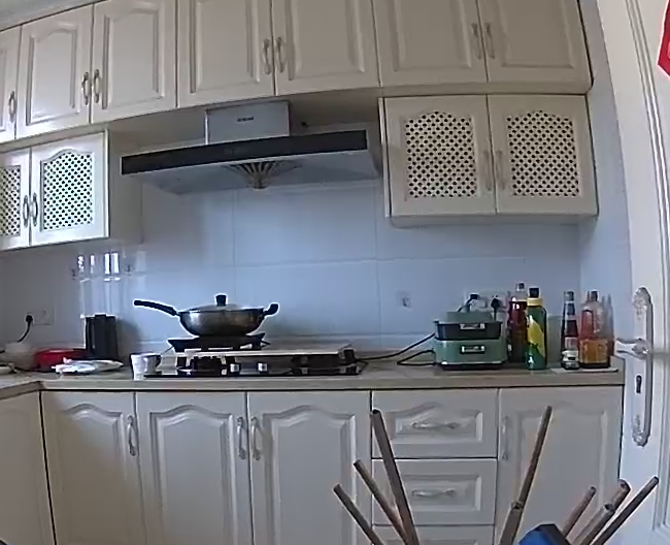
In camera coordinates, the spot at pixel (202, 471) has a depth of 6.6 ft.
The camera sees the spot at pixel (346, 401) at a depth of 6.4 ft.
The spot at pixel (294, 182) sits 8.0 ft from the camera.
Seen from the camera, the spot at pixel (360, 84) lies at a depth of 7.0 ft.
